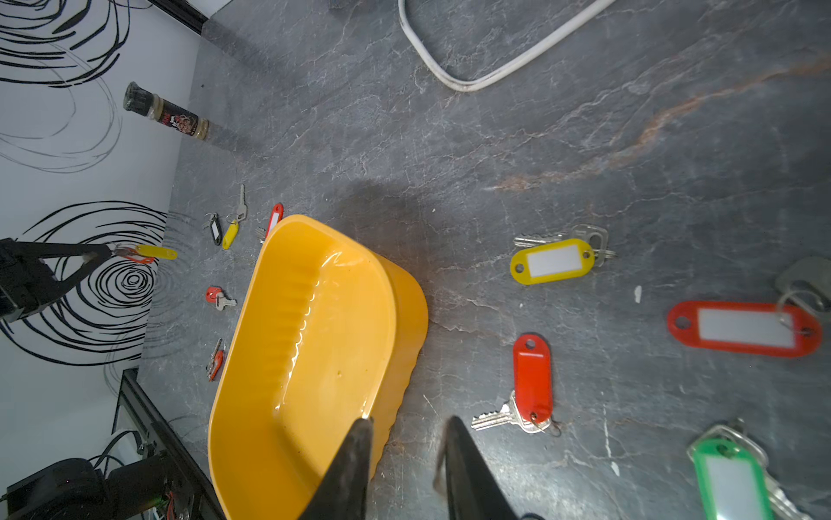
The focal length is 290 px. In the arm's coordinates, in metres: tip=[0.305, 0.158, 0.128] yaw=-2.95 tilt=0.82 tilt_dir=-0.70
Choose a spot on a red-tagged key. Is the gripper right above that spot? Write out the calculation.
Red-tagged key: at (532, 354)
Where the gripper would land: (510, 364)
Gap right in the picture ≈ 0.014 m
Gap up in the picture ≈ 0.006 m
Picture right, in the arm's axes = (cos(yaw), sin(yaw)) = (cos(-2.95), sin(-2.95)) = (-0.982, -0.190)
Picture up, in the arm's axes = (-sin(yaw), cos(yaw)) = (0.190, -0.982)
Move = gap right × picture right + gap up × picture up = 0.014 × (-0.982, -0.190) + 0.006 × (0.190, -0.982) = (-0.013, -0.009) m
Target = tip + move = (0.305, 0.158) + (-0.013, -0.009) = (0.292, 0.149) m
Distance to move = √((-0.013)² + (-0.009)²) = 0.016 m
Lined up (within 0.02 m)? 0.016 < 0.02, so yes
